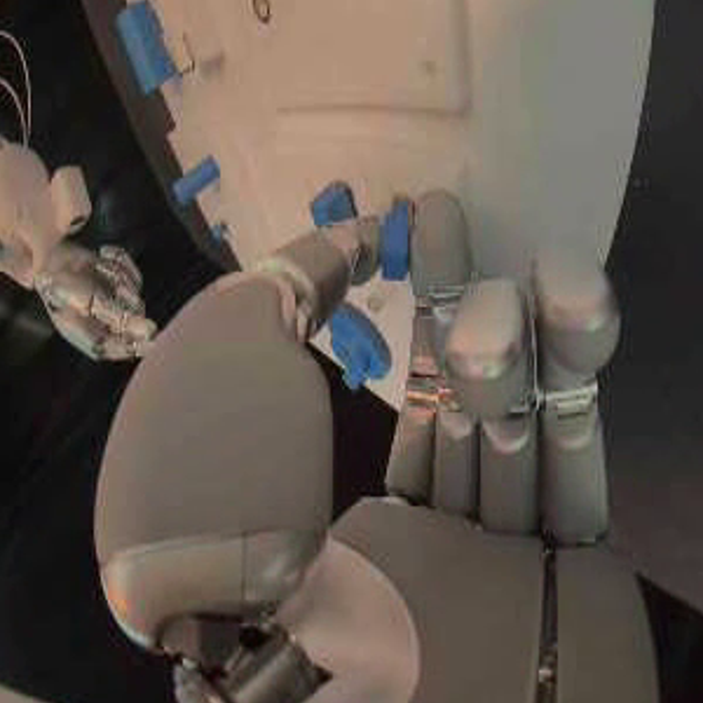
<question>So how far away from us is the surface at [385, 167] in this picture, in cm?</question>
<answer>12.4 cm</answer>
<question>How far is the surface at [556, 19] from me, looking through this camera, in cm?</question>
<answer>5.5 cm</answer>
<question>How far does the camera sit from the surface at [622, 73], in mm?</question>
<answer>51 mm</answer>
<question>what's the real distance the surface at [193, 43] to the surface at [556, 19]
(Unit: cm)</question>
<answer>18.6 cm</answer>
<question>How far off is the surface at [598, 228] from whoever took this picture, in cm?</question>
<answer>8.0 cm</answer>
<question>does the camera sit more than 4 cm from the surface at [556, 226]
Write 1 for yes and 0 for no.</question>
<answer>1</answer>
